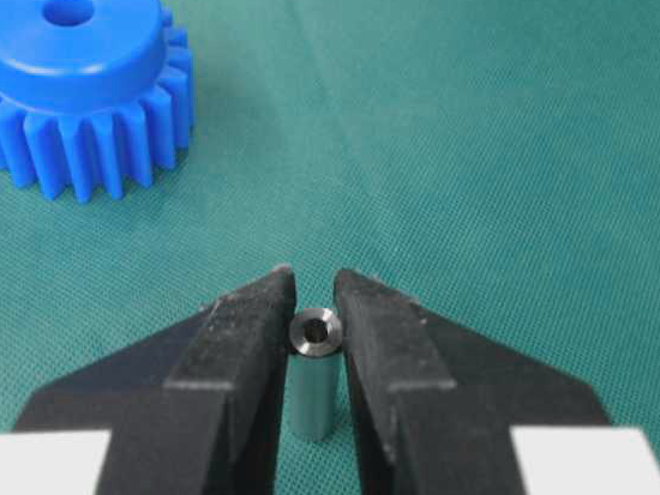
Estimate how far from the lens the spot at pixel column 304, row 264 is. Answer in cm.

22.6 centimeters.

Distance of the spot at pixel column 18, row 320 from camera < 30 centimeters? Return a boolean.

True

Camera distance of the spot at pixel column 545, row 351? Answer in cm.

21.6 centimeters.

